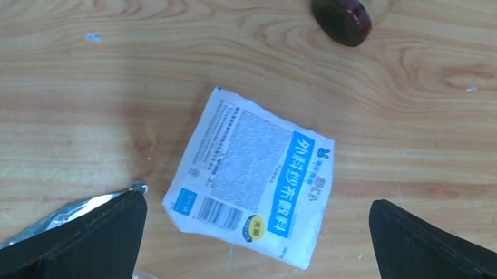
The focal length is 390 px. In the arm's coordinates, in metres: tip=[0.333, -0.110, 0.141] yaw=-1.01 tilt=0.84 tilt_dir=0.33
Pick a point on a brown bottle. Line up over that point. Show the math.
Brown bottle: pixel (353, 3)
Spot straight below the gripper: (214, 172)
Offset right in the image ~ 0.079 m
Offset up in the image ~ 0.107 m
Image right, in the arm's axes = (cos(yaw), sin(yaw)) = (cos(-1.01), sin(-1.01)) = (0.532, -0.847)
Image up, in the arm's axes = (-sin(yaw), cos(yaw)) = (0.847, 0.532)
Move = offset right * image right + offset up * image up = 0.079 * (0.532, -0.847) + 0.107 * (0.847, 0.532) = (0.133, -0.010) m
New position = tip + move = (0.333, -0.110) + (0.133, -0.010) = (0.466, -0.120) m
Distance to move = sqrt(0.133**2 + (-0.010)**2) = 0.133 m
Lined up already (within 0.02 m)? 0.133 >= 0.02, so no
